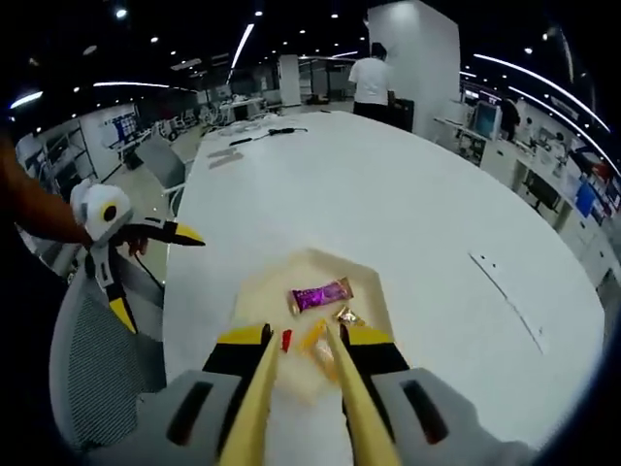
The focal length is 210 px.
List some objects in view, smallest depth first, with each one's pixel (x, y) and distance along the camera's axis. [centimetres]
gold wrapped candy: [314, 344]; 21.8 cm
small red object: [286, 335]; 23.9 cm
gold wrapped candy: [345, 316]; 25.7 cm
purple candy bar: [303, 300]; 27.0 cm
beige octagonal tray: [262, 297]; 29.0 cm
gray mesh chair: [155, 152]; 102.7 cm

